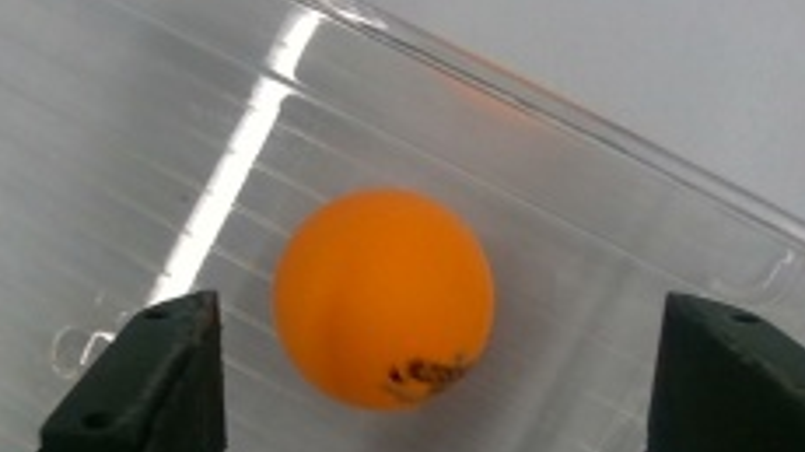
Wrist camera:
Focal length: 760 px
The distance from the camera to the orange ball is 0.127 meters.
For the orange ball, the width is 0.039 meters.
